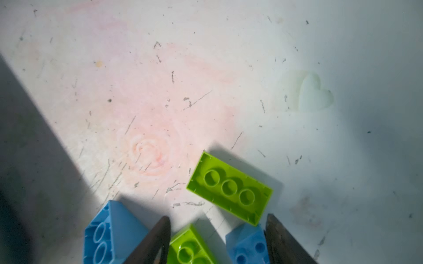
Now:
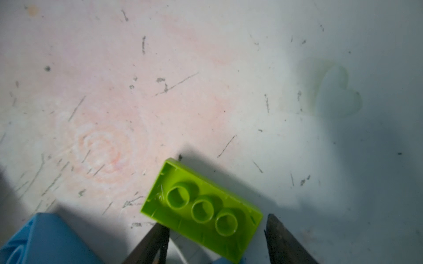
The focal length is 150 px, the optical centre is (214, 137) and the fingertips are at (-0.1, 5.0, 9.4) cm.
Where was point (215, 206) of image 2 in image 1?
[238, 184]
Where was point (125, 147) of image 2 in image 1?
[164, 148]
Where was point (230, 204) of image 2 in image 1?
[248, 183]
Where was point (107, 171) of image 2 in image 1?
[153, 167]
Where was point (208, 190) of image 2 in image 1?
[232, 173]
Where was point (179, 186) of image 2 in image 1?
[212, 170]
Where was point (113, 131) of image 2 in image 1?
[155, 138]
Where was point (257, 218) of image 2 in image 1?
[269, 193]
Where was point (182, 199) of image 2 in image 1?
[213, 180]
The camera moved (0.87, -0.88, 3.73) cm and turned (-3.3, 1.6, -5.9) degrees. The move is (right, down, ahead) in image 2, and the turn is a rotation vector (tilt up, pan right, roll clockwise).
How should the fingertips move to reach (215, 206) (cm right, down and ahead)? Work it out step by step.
Same point in image 1: (238, 184)
Lens distortion: small
Corrected for the turn = (238, 184) rotated by (3.3, -1.6, 5.9) degrees = (229, 176)
Disparity in y = 176 - 206 = -30 px
Pixels from centre = 176 - 137 = 39 px
Depth = (focal length * move down - pixels from centre * move ahead) / disparity = (150 * (-0.88) - 39 * 3.73) / (-30) = (-132 - 145.47) / (-30) = -277.47 / (-30) = 9.2 cm
Right of the camera ~ 0.1 cm
Down from the camera ~ 4.0 cm
From the fingertips = (right, down, depth) - fingertips = (0.1, 4.0, 9.2) - (-0.1, 5.0, 9.4) = (0.2, -1.0, -0.2) cm
Between the fingers? maybe
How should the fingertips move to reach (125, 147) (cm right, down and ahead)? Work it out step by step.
Same point in image 1: (164, 148)
Lens distortion: small
Corrected for the turn = (164, 148) rotated by (3.3, -1.6, 5.9) degrees = (159, 134)
Disparity in x = 159 - 125 = 34 px
Pixels from centre = 159 - 214 = -55 px
Depth = (focal length * move right - pixels from centre * move ahead) / disparity = (150 * 0.87 - (-55) * 3.73) / 34 = (130.5 - (-205.15)) / 34 = 335.65 / 34 = 9.9 cm
Right of the camera = (x - centre x) * depth / focal length = (125 - 214) * 9.9 / 150 = -5.9 cm
Down from the camera = (y - centre y) * depth / focal length = (147 - 137) * 9.9 / 150 = 0.7 cm
From the fingertips = (right, down, depth) - fingertips = (-5.9, 0.7, 9.9) - (-0.1, 5.0, 9.4) = (-5.8, -4.3, 0.5) cm
Between the fingers? no
